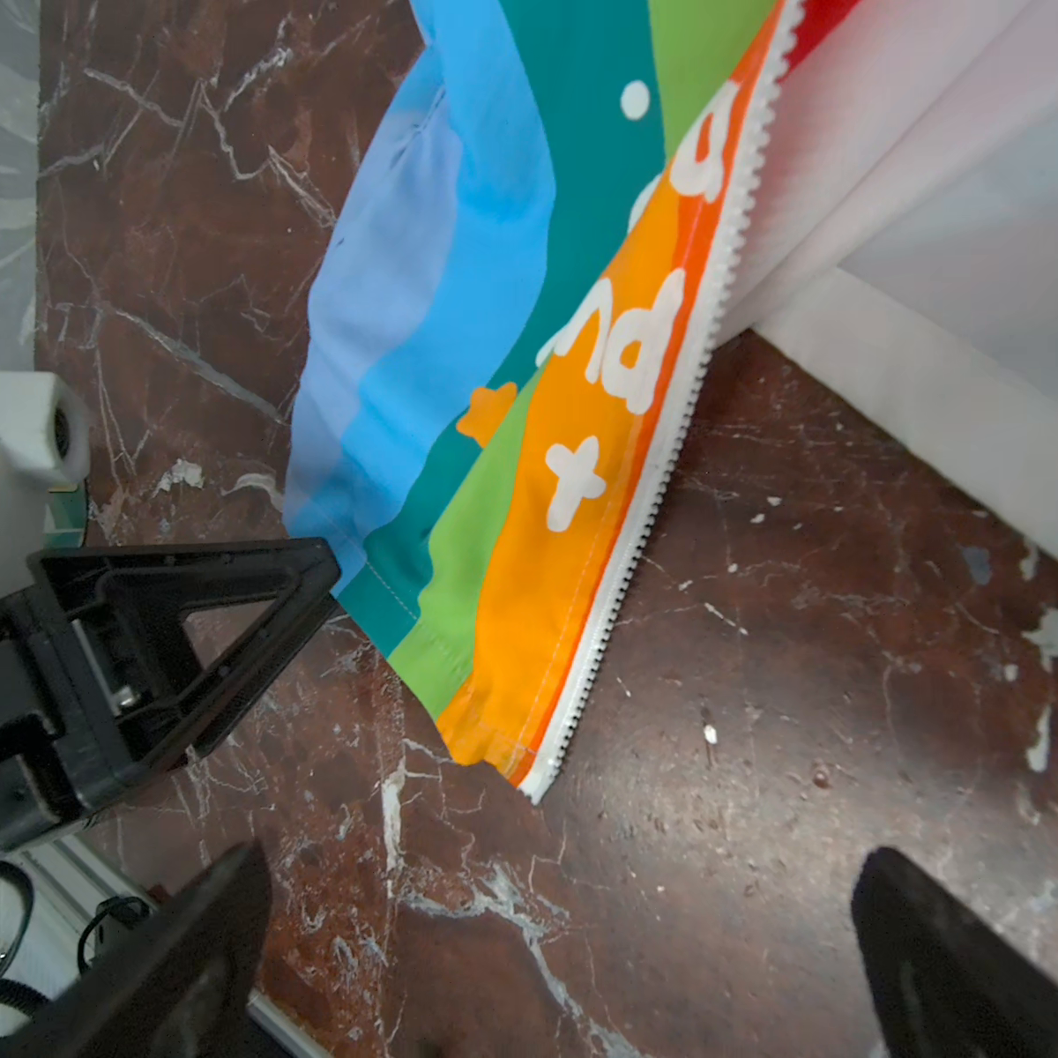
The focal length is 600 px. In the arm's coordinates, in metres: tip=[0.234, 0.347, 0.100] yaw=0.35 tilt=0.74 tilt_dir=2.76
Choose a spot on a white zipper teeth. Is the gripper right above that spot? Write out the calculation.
White zipper teeth: at (755, 130)
Spot straight below the gripper: (726, 724)
Error right in the picture: about 0.018 m
Error up in the picture: about 0.133 m
Picture right, in the arm's axes = (cos(yaw), sin(yaw)) = (cos(0.35), sin(0.35)) = (0.939, 0.343)
Picture up, in the arm's axes = (-sin(yaw), cos(yaw)) = (-0.343, 0.939)
Move = error right * picture right + error up * picture up = 0.018 * (0.939, 0.343) + 0.133 * (-0.343, 0.939) = (-0.029, 0.131) m
Goal = tip + move = (0.234, 0.347) + (-0.029, 0.131) = (0.205, 0.478) m
Distance to move = sqrt((-0.029)^2 + 0.131^2) = 0.134 m
Lined up (within 0.02 m)? 0.134 >= 0.02, so no
